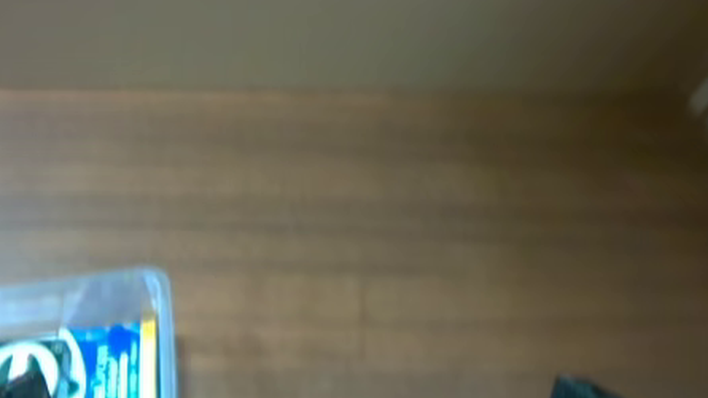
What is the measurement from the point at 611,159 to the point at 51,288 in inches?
25.20

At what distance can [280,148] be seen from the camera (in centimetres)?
62.1

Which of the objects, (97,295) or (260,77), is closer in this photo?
(97,295)

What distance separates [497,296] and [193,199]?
0.335m

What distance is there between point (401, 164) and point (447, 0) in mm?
195

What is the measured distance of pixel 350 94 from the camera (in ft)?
2.292

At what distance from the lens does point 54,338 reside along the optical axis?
0.399m

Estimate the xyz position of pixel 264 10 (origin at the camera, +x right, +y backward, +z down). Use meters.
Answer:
(-0.104, -0.595, -0.218)

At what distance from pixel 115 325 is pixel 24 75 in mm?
409

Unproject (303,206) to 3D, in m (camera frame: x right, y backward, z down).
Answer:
(-0.057, -0.568, 0.008)

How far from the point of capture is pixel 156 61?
638mm

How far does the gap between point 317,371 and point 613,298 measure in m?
0.306

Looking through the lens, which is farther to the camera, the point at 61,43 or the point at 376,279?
the point at 61,43

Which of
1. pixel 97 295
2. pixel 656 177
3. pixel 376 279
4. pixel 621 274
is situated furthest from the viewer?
pixel 656 177

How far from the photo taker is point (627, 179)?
0.644 m

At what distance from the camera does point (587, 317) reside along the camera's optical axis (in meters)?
0.515

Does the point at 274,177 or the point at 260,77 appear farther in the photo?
the point at 260,77

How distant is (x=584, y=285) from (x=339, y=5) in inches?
15.91

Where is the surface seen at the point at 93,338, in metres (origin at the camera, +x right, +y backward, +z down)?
(-0.216, -0.408, 0.115)

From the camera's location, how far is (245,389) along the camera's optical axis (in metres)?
0.434

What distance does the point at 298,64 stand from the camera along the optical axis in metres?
0.662

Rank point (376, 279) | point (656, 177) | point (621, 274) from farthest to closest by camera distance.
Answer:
point (656, 177) → point (621, 274) → point (376, 279)

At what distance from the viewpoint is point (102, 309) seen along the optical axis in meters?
0.428
